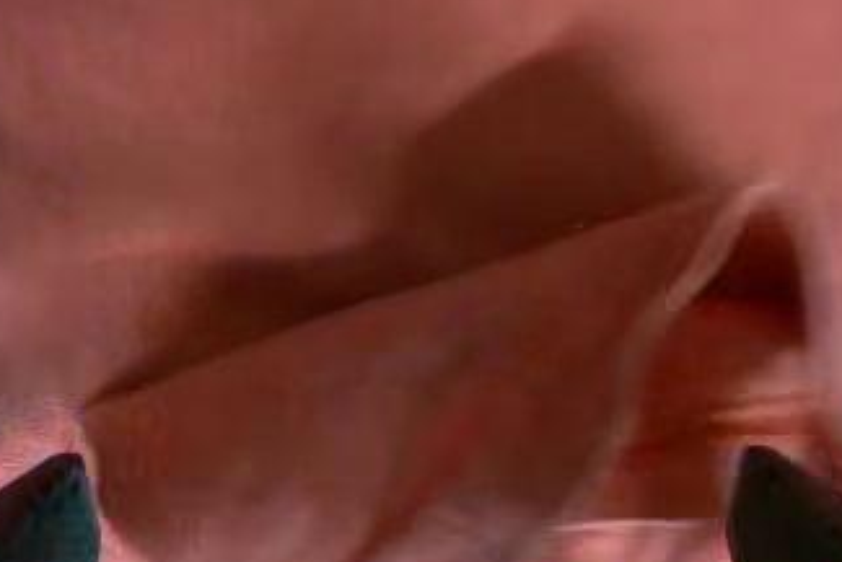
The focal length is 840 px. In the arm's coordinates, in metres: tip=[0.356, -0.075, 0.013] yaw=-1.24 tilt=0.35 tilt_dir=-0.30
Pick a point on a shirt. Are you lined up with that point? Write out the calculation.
Shirt: at (444, 382)
Going straight down, the gripper lands at: (379, 414)
Error right in the picture ≈ 0.009 m
Error up in the picture ≈ 0.004 m
Picture right, in the arm's axes = (cos(yaw), sin(yaw)) = (cos(-1.24), sin(-1.24)) = (0.325, -0.946)
Picture up, in the arm's axes = (-sin(yaw), cos(yaw)) = (0.946, 0.325)
Move = error right * picture right + error up * picture up = 0.009 * (0.325, -0.946) + 0.004 * (0.946, 0.325) = (0.007, -0.007) m
New position = tip + move = (0.356, -0.075) + (0.007, -0.007) = (0.363, -0.082) m
Distance to move = sqrt(0.007^2 + (-0.007)^2) = 0.010 m
Lined up (within 0.02 m)? 0.010 < 0.02, so yes
